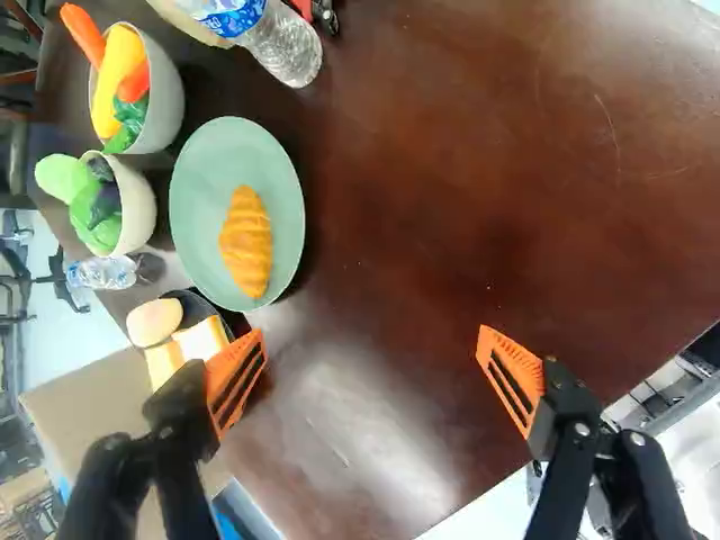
Where along the depth axis is the spot at [387, 288], counting from the camera?
Answer:
0.298 m
distance from the green plate at [199, 213] to the spot at [647, 251]?
Answer:
0.508 m
Which of the green plate at [199, 213] and the spot at [383, 362] is at the front, depth-wise?
Answer:
The spot at [383, 362]
Tell me how far into the scene the spot at [134, 288] sits, measured from the camera.
Answer:
0.513 m
So how far away from us is the spot at [153, 156] in this picture?
Answer:
0.437 m
From this vantage point, how far off is the spot at [272, 191]?
Answer:
0.335 m
Which one is deeper in the image, the spot at [377, 425] or the spot at [647, 251]?
Answer:
The spot at [377, 425]
Using depth, how far is the spot at [272, 191] from the spot at [377, 425]?
Answer:
0.318 m
